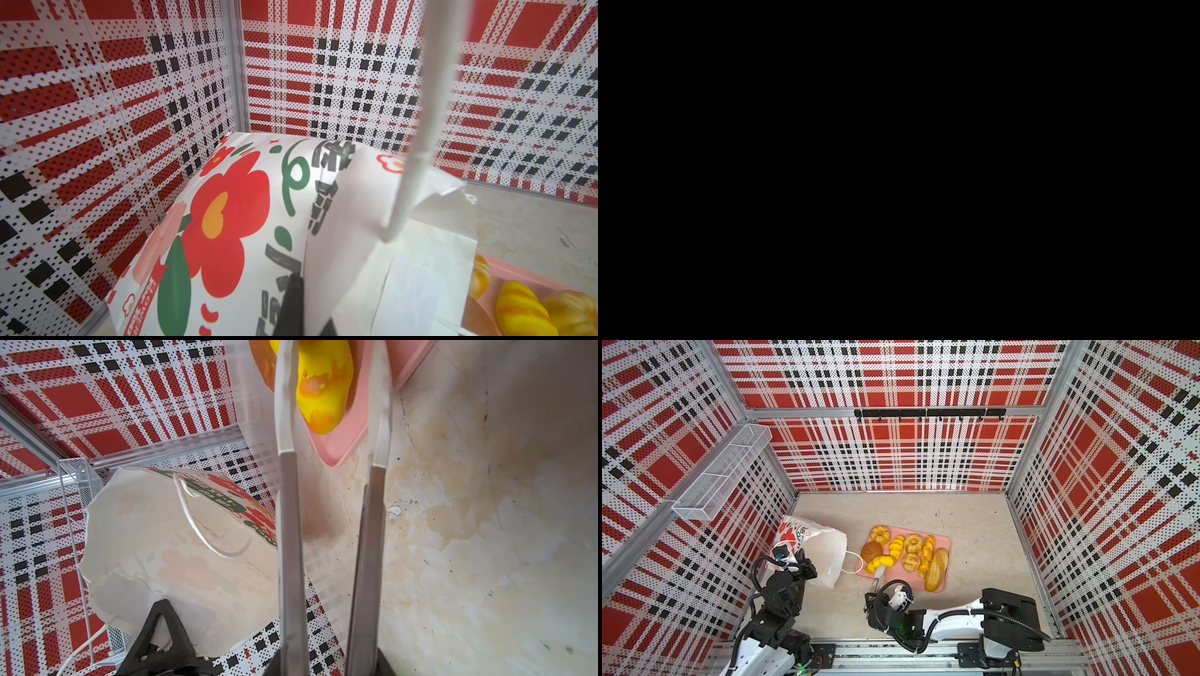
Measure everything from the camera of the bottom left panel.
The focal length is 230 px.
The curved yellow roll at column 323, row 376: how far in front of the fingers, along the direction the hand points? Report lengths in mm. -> 120 millimetres or so.
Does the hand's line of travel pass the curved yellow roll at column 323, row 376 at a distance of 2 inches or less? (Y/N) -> N
